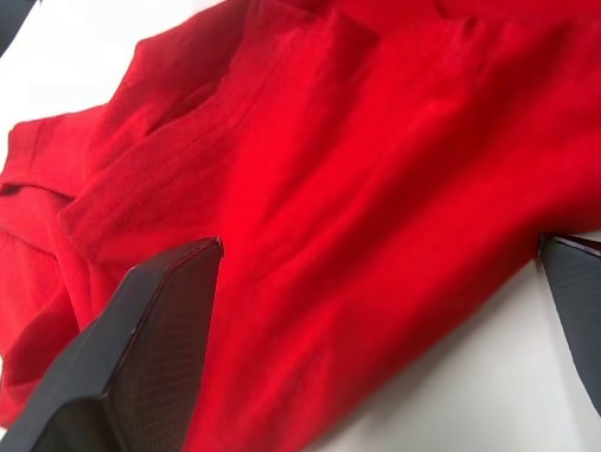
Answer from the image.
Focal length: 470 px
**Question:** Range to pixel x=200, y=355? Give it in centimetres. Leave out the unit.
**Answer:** 8.8

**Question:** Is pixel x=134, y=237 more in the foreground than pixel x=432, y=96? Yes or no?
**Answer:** No

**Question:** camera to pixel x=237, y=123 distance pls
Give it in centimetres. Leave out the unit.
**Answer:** 16.0

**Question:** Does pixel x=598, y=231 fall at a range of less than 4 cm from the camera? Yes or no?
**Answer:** No

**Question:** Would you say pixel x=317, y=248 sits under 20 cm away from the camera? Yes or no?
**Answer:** Yes

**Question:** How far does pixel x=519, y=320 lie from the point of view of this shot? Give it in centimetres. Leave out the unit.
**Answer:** 9.3

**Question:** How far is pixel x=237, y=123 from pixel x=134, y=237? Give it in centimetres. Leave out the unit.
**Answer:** 5.0

